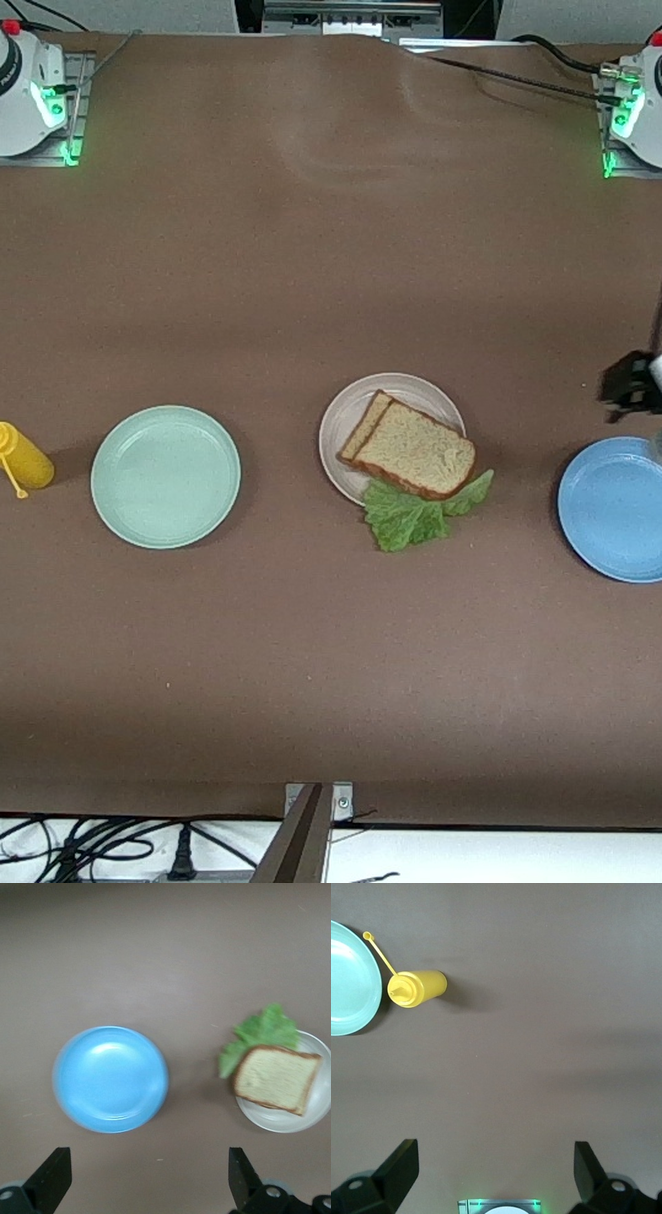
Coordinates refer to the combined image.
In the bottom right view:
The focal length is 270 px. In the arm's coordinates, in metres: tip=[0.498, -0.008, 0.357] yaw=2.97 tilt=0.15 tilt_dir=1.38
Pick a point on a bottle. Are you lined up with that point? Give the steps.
Bottle: pixel (418, 988)
Going straight down, the gripper lands at: (508, 1032)
Gap right in the image ~ -0.115 m
Gap up in the image ~ 0.089 m
Image right, in the arm's axes = (cos(yaw), sin(yaw)) = (cos(2.97), sin(2.97)) = (-0.985, 0.171)
Image up, in the arm's axes = (-sin(yaw), cos(yaw)) = (-0.171, -0.985)
Move = gap right * image right + gap up * image up = -0.115 * (-0.985, 0.171) + 0.089 * (-0.171, -0.985) = (0.098, -0.107) m
Goal = tip + move = (0.498, -0.008) + (0.098, -0.107) = (0.596, -0.115) m
Distance to move = sqrt(0.098**2 + (-0.107)**2) = 0.145 m
Lined up (within 0.02 m)? 0.145 >= 0.02, so no
